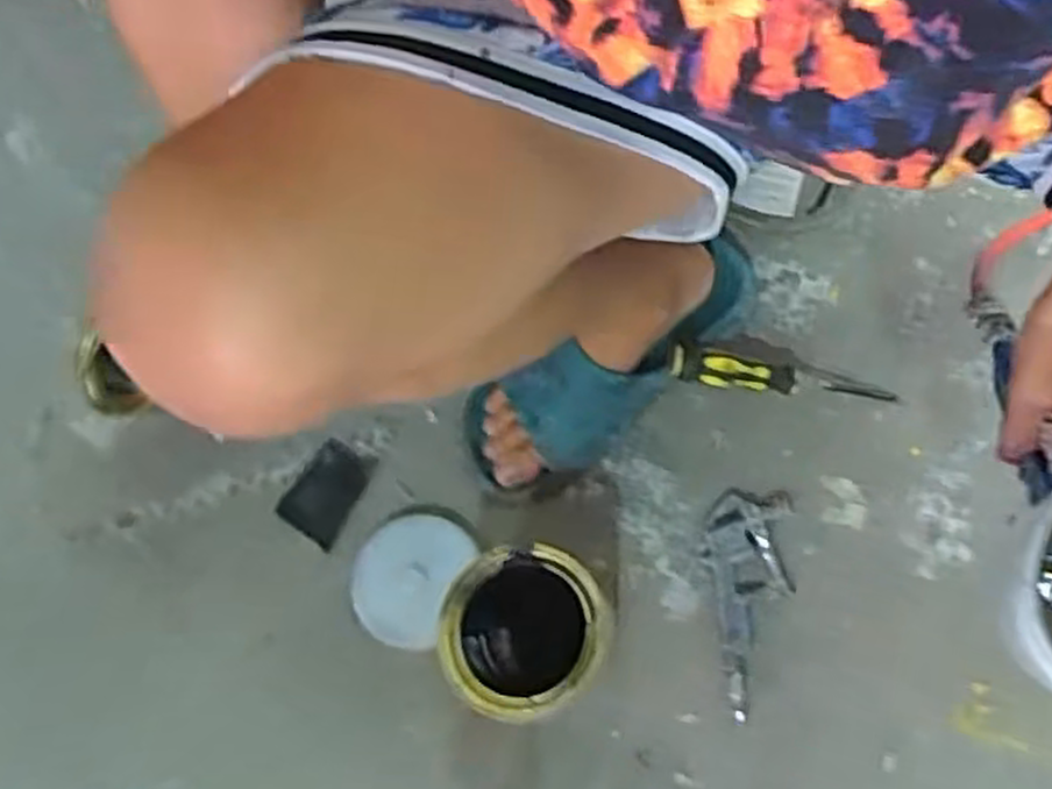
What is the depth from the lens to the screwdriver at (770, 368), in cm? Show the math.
Edge pixels: (671, 374), (893, 393)
Physical size parallel to the image plane ≈ 17.6 cm
Size in pixels = sqrt((893 - 671)^2 + (393 - 374)^2) = 223 px
Focal length ≈ 920 px
Distance = focal length * physical size / size in pixels = 920 * 17.6 / 223 = 72.6 cm
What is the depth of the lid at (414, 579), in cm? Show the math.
Edge pixels: (442, 509), (378, 641)
Physical size parallel to the image plane ≈ 11.2 cm
Size in pixels = sqrt((442 - 378)^2 + (641 - 509)^2) = 147 px
Distance = focal length * physical size / size in pixels = 920 * 11.2 / 147 = 70.1 cm
